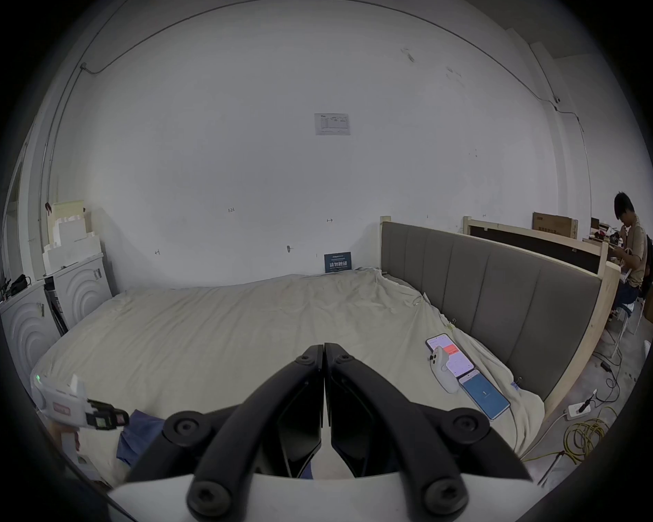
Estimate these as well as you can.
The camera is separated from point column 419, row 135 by 1149 millimetres.
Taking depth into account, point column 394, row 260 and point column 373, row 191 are 500 millimetres apart.
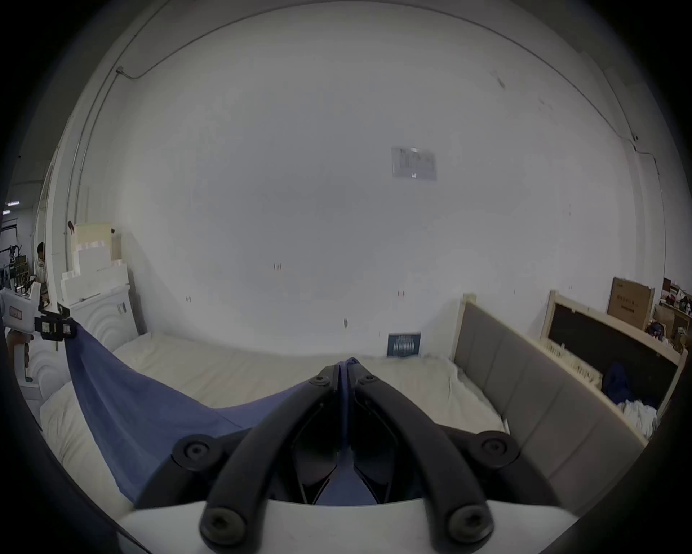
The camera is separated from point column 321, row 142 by 854 millimetres.
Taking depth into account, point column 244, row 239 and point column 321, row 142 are 623 millimetres apart.
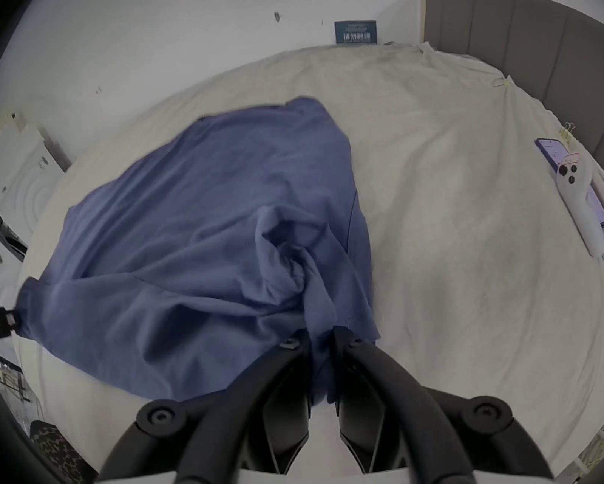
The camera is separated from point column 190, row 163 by 243 millimetres.
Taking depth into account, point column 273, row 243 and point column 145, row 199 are 210 millimetres apart.
